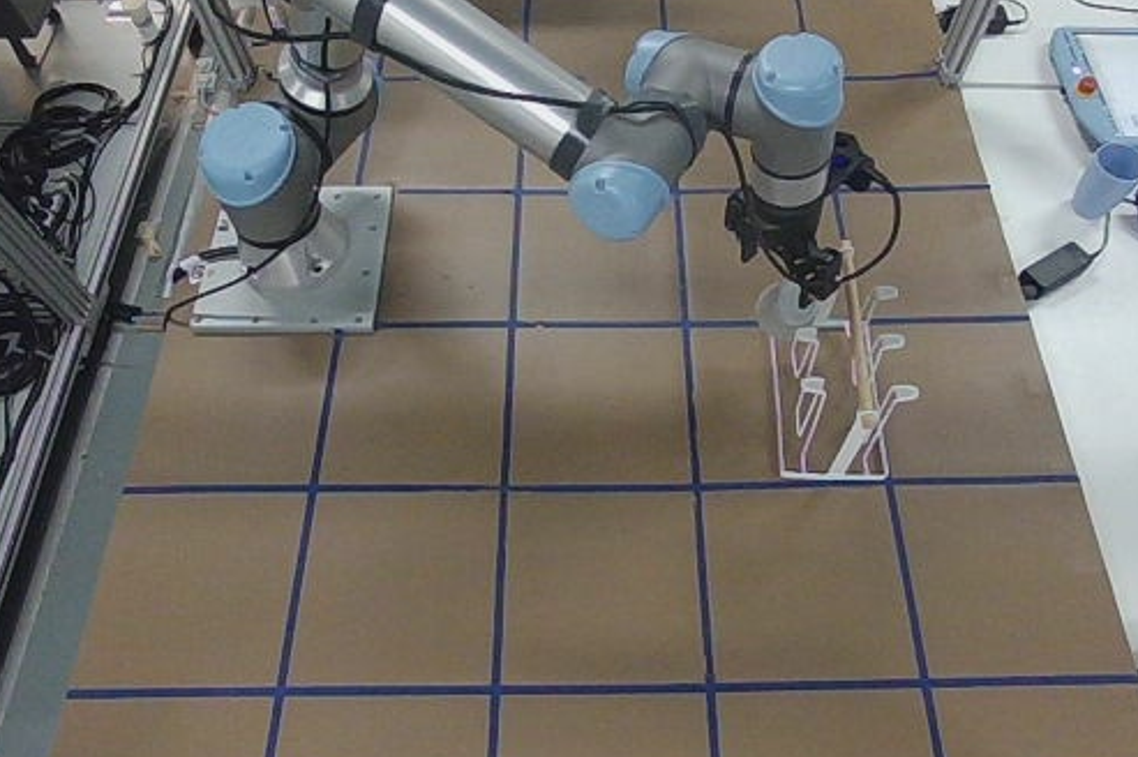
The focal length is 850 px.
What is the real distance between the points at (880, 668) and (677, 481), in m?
0.310
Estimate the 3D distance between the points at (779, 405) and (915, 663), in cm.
34.2
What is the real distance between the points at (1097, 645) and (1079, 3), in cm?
125.6
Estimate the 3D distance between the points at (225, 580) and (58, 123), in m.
1.803
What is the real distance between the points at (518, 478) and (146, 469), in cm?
46.8
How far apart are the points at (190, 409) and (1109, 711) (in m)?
1.148
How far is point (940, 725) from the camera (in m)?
0.920
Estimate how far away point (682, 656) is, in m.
0.958
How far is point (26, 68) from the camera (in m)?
2.343
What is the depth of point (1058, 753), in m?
0.906
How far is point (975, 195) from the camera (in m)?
1.282
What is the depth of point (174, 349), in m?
1.157
